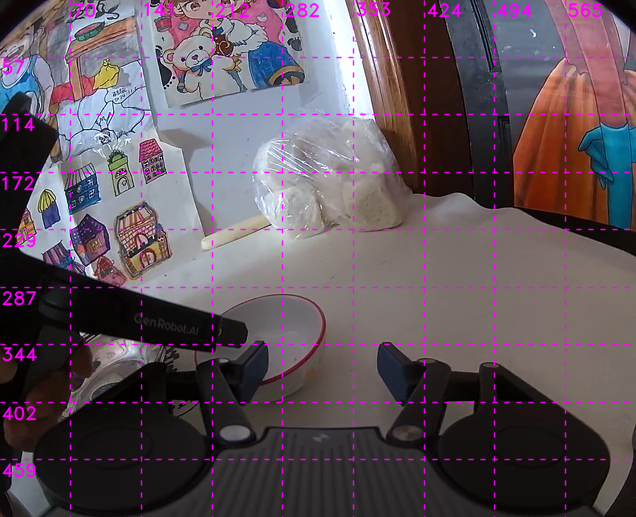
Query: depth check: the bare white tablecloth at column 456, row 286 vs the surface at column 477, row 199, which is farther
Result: the surface at column 477, row 199
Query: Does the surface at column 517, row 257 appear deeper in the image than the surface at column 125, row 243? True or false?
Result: false
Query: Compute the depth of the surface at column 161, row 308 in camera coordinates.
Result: approx. 108 millimeters
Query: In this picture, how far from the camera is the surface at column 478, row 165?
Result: approx. 583 millimeters
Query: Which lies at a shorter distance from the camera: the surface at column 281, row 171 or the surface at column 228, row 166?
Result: the surface at column 281, row 171
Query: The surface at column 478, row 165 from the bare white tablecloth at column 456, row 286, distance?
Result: approx. 506 millimeters
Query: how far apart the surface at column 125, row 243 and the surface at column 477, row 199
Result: approx. 738 millimeters
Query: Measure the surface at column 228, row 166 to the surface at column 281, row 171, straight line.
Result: approx. 123 millimeters
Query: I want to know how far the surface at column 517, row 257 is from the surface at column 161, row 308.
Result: approx. 299 millimeters
